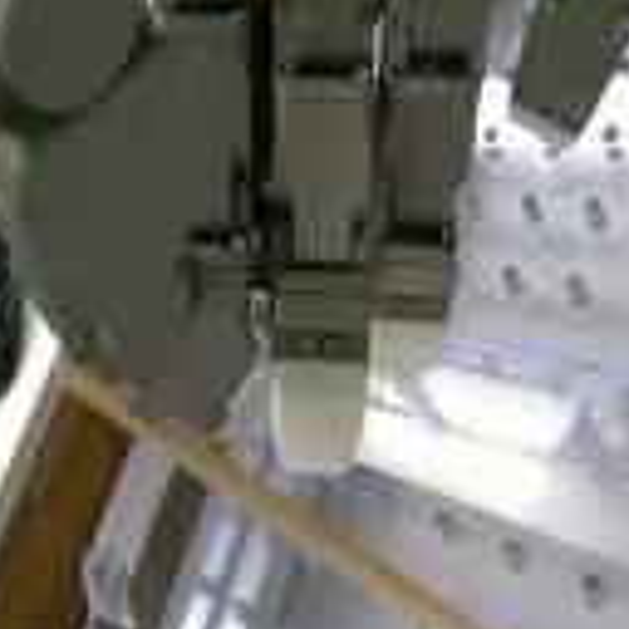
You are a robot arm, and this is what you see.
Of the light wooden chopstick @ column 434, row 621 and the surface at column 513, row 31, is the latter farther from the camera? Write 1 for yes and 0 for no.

1

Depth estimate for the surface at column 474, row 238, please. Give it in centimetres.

That's 28.6 cm.

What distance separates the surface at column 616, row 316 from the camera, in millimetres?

I'd say 238 mm.

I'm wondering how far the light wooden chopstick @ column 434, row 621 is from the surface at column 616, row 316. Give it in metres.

My estimate is 0.101 m.

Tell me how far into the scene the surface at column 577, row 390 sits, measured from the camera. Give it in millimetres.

I'd say 195 mm.

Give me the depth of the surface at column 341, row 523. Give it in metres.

About 0.268 m.

